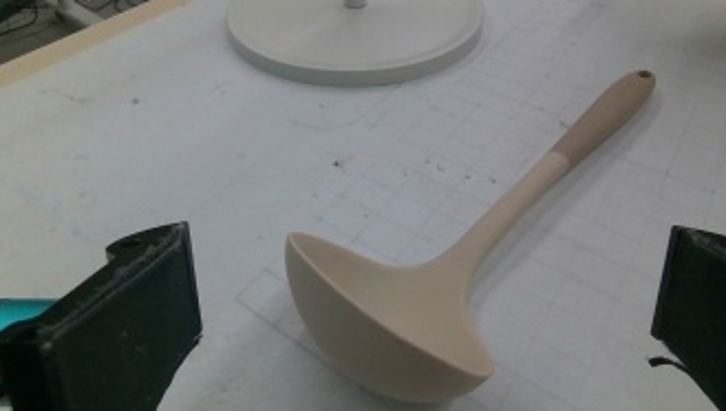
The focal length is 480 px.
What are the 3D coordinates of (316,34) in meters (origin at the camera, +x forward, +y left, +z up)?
(0.364, 0.034, 0.128)

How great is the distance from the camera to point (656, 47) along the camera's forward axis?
1.224 ft

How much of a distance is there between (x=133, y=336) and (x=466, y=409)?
14.2cm

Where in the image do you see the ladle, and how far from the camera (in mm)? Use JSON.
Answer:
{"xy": [411, 308], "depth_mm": 205}

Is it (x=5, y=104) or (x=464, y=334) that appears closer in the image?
(x=464, y=334)

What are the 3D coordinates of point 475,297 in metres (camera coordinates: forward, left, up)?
(0.213, -0.051, -0.041)

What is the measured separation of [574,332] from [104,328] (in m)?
0.187

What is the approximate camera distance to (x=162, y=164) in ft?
0.921

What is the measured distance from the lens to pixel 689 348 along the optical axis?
0.277 feet

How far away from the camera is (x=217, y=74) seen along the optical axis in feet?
1.145

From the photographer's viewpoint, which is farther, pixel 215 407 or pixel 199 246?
pixel 199 246

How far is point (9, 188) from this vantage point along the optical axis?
26.9 centimetres

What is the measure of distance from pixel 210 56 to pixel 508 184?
0.242 m

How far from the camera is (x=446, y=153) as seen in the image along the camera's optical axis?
11.13 inches

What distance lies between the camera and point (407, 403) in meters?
0.180

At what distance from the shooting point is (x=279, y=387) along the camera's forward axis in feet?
0.609

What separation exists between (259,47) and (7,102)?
0.563 ft

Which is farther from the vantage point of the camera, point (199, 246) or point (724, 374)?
point (199, 246)
